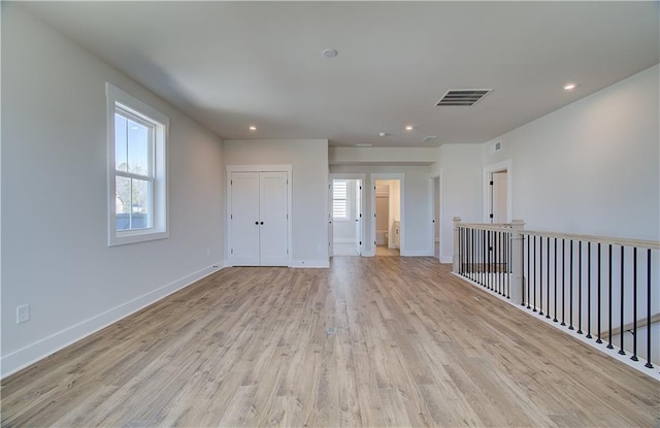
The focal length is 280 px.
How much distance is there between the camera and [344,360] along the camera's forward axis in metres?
2.13

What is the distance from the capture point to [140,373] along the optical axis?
195 centimetres

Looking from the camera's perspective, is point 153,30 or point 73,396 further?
point 153,30

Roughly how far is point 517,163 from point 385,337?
13.9ft

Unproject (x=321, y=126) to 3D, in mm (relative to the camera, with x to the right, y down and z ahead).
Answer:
(-150, -1504, 4773)

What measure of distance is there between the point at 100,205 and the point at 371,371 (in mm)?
2859

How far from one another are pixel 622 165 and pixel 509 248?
1.46 m

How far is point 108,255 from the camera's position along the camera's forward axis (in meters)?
2.77

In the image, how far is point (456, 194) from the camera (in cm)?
608

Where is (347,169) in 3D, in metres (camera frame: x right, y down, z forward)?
(0.44, -1.15, 7.21)

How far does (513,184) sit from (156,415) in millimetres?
5810

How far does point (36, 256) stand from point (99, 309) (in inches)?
32.0

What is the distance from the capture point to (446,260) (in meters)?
6.11

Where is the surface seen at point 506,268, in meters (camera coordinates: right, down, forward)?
(2.49, 0.77, 3.92)

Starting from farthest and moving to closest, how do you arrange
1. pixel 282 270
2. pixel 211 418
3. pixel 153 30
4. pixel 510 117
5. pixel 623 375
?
pixel 282 270 → pixel 510 117 → pixel 153 30 → pixel 623 375 → pixel 211 418

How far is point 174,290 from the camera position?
3.90 m

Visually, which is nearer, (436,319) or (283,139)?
(436,319)

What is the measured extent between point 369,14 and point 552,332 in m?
3.16

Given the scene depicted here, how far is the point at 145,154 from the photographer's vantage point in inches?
138

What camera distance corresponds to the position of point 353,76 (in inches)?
117

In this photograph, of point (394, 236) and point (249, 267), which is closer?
point (249, 267)

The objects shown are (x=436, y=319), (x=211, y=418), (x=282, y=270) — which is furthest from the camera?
(x=282, y=270)

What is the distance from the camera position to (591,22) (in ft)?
6.95
